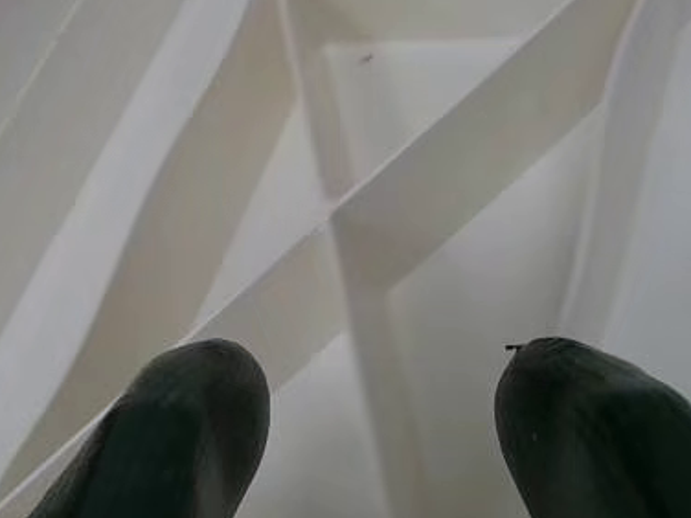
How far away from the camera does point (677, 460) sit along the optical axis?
67mm

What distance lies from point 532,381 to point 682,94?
9.6 centimetres

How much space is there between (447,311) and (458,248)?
0.016 metres

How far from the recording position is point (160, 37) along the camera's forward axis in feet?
0.790

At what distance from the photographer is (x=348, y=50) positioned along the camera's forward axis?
0.214m

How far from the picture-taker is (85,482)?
64 millimetres

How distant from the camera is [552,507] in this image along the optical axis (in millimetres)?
84

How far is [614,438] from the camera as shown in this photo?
0.234 feet

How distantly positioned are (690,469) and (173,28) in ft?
0.705

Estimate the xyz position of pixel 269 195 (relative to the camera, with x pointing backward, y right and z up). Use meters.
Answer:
(-0.198, -0.020, 0.017)

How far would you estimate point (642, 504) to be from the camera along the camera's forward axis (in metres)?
0.065

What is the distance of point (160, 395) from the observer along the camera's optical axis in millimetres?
76

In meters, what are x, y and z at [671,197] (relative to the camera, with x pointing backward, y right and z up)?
(-0.146, 0.063, 0.012)

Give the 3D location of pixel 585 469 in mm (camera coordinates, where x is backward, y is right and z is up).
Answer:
(-74, 24, -21)

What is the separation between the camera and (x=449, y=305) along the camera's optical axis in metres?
0.153
